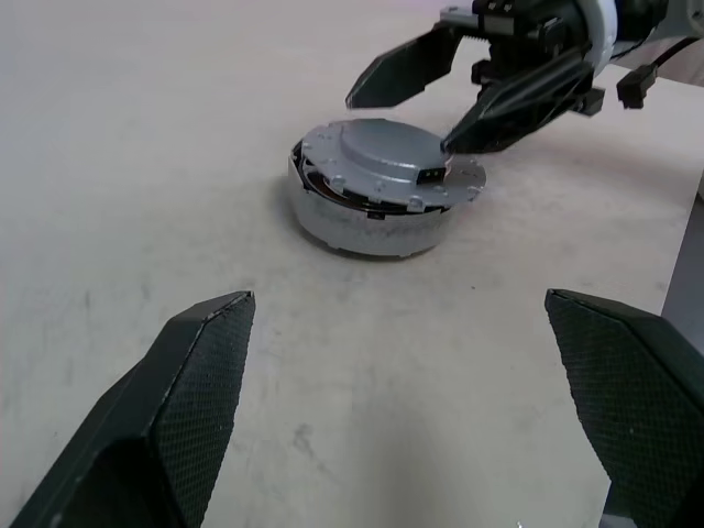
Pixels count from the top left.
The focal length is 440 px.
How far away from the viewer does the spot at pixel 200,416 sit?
roughly 6.9 centimetres
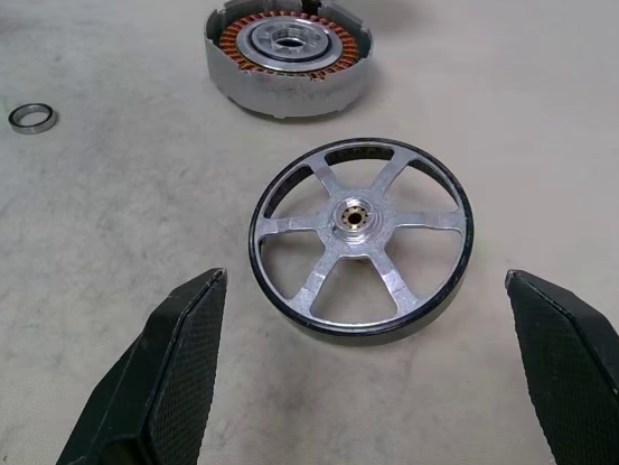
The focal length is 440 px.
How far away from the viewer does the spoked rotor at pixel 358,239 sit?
roughly 12.9 centimetres
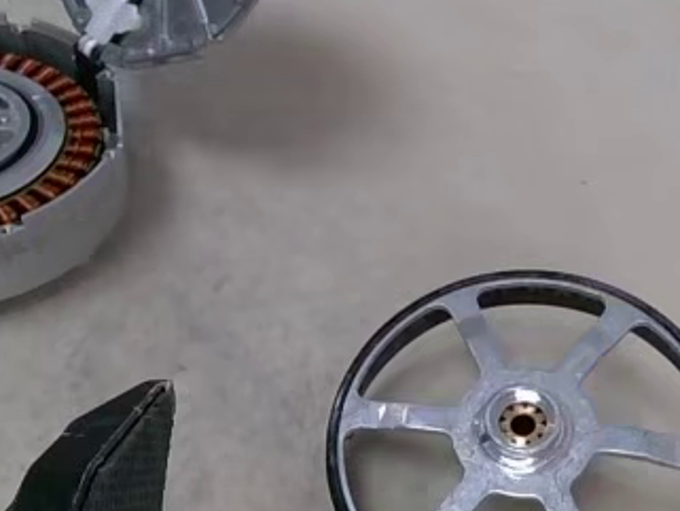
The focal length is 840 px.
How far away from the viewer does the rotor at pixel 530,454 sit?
roughly 14.7 centimetres
